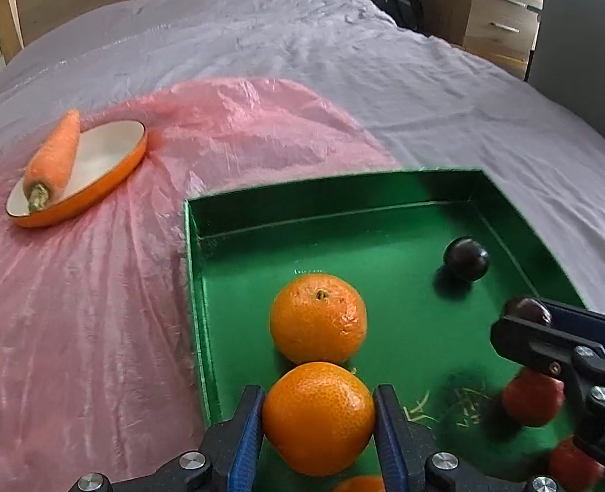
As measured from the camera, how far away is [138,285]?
188 millimetres

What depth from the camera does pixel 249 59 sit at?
53.6cm

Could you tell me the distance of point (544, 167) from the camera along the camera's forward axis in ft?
1.032

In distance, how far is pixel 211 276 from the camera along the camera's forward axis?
0.662 feet

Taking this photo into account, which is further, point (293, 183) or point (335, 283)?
point (293, 183)

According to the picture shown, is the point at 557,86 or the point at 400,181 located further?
the point at 557,86

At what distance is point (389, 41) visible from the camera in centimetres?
70.0

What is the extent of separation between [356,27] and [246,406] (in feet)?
3.214

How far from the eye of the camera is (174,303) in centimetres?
18.0

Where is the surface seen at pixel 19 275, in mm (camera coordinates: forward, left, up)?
(210, 226, -11)

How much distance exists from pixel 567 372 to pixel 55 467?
232mm

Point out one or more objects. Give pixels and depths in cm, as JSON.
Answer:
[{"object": "carrot", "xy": [54, 159], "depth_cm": 26.7}, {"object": "green tray", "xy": [201, 354], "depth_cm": 13.7}, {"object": "orange-rimmed dish", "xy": [111, 173], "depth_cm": 26.9}, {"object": "pink plastic sheet", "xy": [31, 331], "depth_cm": 17.0}]

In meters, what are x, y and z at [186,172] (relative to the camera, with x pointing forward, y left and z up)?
(0.253, 0.088, 0.059)

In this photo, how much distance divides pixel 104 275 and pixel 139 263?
0.084ft

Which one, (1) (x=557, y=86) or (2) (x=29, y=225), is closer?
(2) (x=29, y=225)

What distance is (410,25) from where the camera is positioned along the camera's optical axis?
1.275 meters

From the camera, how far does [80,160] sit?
1.040 ft

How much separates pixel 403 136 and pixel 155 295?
0.279 metres
